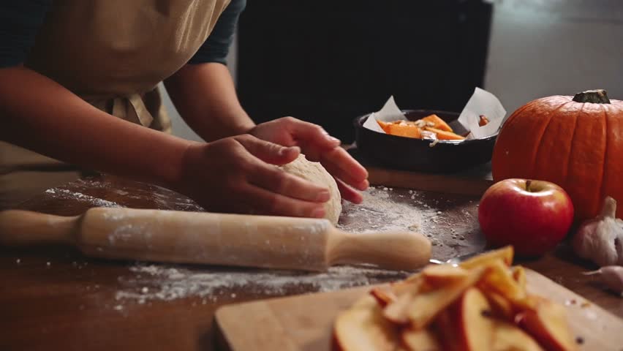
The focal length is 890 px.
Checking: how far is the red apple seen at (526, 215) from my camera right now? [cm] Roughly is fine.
Its depth is about 81 cm.
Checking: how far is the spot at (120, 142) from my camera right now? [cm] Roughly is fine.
Its depth is about 85 cm.
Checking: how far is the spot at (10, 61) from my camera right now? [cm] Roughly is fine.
Its depth is about 83 cm.
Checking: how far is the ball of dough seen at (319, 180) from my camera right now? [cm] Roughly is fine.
Its depth is about 89 cm.
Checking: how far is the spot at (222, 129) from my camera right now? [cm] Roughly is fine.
Its depth is about 108 cm.
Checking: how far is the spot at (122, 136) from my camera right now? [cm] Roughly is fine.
Its depth is about 85 cm.
